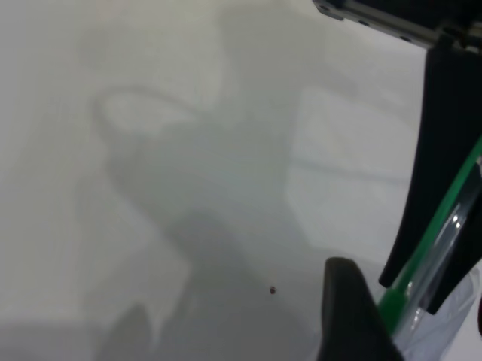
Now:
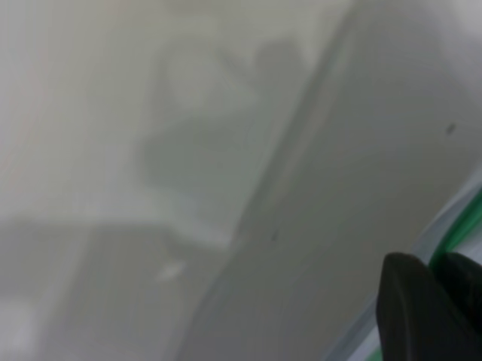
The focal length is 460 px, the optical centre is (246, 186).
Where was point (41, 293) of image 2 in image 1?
out of view
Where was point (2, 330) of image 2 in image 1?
out of view
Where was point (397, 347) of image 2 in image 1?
on the gripper
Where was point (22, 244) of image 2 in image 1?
out of view
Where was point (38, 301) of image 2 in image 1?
out of view
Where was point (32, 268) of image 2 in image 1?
out of view
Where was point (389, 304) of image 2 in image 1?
on the gripper
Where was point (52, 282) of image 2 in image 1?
out of view
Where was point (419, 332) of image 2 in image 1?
on the gripper
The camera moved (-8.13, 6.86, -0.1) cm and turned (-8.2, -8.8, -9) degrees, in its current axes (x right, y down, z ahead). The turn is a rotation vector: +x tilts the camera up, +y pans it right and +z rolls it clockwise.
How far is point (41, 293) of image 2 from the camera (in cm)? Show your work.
In image 1: out of view, so can't triangulate
Depth by eye ≈ 21.7 cm
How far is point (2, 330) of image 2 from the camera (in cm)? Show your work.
In image 1: out of view, so can't triangulate
Depth by eye ≈ 21.1 cm
